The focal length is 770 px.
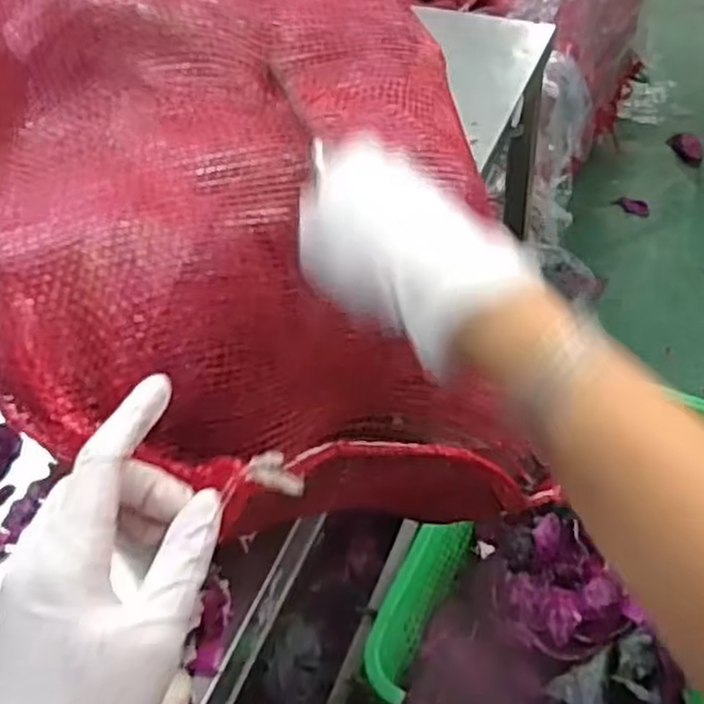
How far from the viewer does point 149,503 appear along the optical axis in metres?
0.338

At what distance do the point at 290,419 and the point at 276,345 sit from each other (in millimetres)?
48

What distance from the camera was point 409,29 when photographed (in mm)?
534

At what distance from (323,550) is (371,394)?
3.175 ft

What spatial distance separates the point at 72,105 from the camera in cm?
43.0

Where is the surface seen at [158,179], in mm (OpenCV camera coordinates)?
(-99, -89, 389)

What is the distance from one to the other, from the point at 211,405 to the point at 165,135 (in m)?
0.150

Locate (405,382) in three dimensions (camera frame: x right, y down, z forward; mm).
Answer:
(33, 17, 475)

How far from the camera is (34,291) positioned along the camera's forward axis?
1.160ft

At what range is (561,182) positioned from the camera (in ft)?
4.426

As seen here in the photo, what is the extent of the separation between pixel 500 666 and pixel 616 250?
3.026ft

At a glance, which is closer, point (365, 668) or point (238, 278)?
point (238, 278)

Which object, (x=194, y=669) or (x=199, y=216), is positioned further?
(x=194, y=669)

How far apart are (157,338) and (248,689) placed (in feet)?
3.318

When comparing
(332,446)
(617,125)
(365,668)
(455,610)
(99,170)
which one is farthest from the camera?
(617,125)

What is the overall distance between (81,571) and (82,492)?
2.8 cm

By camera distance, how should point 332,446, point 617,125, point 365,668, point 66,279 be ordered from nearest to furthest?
1. point 66,279
2. point 332,446
3. point 365,668
4. point 617,125

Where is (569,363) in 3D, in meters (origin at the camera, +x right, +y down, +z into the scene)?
(0.078, 0.004, 0.272)

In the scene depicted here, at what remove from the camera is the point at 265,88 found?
1.490 ft

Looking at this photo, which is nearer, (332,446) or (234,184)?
(234,184)

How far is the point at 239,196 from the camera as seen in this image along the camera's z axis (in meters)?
0.397

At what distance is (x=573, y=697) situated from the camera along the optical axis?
106.5 centimetres

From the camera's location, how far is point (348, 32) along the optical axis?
512 millimetres
